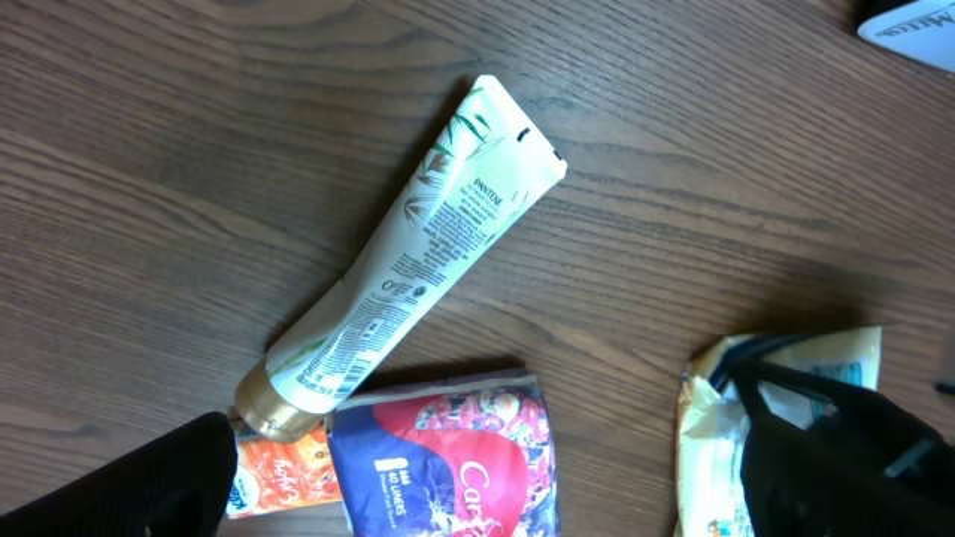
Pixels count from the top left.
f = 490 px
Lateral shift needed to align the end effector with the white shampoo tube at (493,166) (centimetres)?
0.7 cm right
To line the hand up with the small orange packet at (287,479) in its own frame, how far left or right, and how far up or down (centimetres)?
11.3 cm left, 16.4 cm down
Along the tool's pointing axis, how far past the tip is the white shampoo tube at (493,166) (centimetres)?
~16.1 cm
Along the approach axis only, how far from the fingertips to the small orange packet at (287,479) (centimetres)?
~13.0 cm
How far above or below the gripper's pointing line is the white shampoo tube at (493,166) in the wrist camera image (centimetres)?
1.4 cm up
